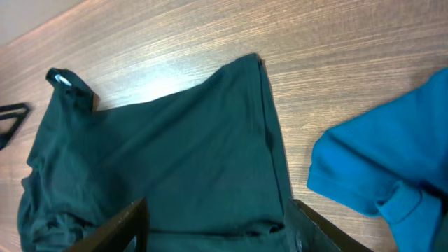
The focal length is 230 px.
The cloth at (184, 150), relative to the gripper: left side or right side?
Left.
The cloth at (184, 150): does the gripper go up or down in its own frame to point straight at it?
Down.
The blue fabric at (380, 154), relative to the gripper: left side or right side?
Right.
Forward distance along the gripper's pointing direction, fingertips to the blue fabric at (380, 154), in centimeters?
Approximately 13.0 centimeters.
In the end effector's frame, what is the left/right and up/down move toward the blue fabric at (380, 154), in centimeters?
Right by 16.4 centimeters, down by 5.4 centimeters.
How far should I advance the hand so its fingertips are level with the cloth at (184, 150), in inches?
Approximately 9.0 inches.
